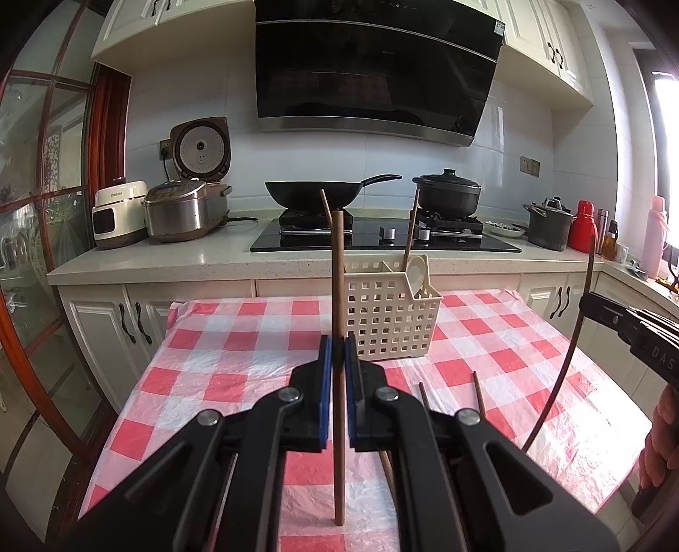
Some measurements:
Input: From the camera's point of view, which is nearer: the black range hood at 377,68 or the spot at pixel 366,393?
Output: The spot at pixel 366,393.
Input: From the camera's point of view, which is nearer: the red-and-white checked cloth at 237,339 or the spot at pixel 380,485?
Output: The spot at pixel 380,485.
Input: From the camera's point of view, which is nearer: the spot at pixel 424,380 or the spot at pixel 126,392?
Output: The spot at pixel 424,380.
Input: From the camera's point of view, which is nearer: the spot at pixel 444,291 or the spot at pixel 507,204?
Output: The spot at pixel 444,291.
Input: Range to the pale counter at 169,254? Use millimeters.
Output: 605 millimetres.
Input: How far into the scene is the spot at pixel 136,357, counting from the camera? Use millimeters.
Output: 621 millimetres.
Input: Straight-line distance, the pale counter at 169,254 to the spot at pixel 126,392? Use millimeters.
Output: 606 millimetres.
